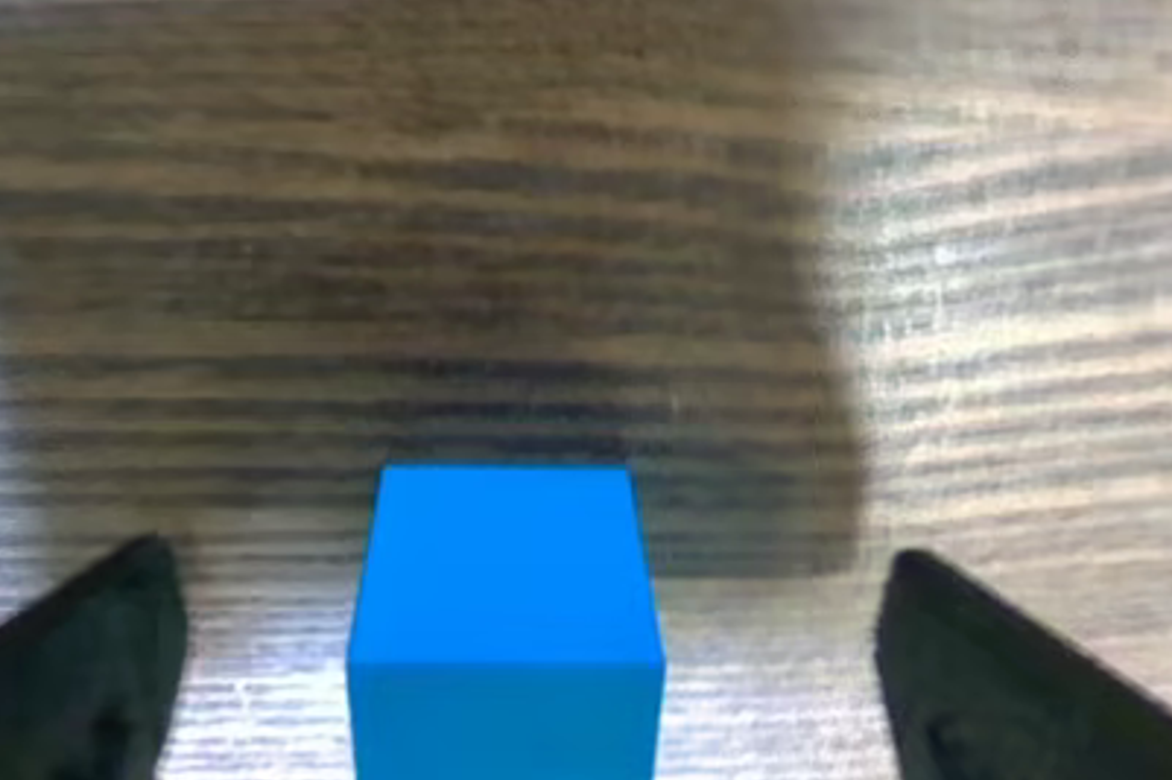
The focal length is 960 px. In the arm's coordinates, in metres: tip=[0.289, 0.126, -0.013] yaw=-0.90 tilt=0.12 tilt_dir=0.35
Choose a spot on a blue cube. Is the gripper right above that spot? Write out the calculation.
Blue cube: at (507, 565)
Going straight down, the gripper lands at: (530, 598)
Error right in the image ~ -0.002 m
Error up in the image ~ 0.012 m
Image right, in the arm's axes = (cos(yaw), sin(yaw)) = (cos(-0.90), sin(-0.90)) = (0.622, -0.783)
Image up, in the arm's axes = (-sin(yaw), cos(yaw)) = (0.783, 0.622)
Move = error right * image right + error up * image up = -0.002 * (0.622, -0.783) + 0.012 * (0.783, 0.622) = (0.008, 0.009) m
New position = tip + move = (0.289, 0.126) + (0.008, 0.009) = (0.297, 0.135) m
Length of the move = sqrt(0.008**2 + 0.009**2) = 0.012 m
Lined up (within 0.02 m)? 0.012 < 0.02, so yes
